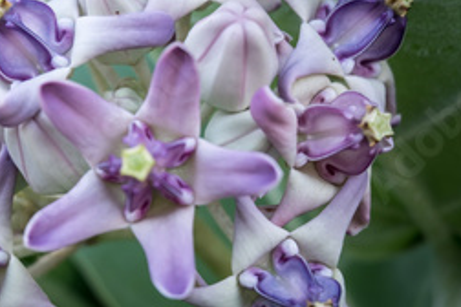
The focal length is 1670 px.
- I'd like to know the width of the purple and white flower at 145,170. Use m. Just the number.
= 0.037
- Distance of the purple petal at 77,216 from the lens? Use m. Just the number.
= 0.249
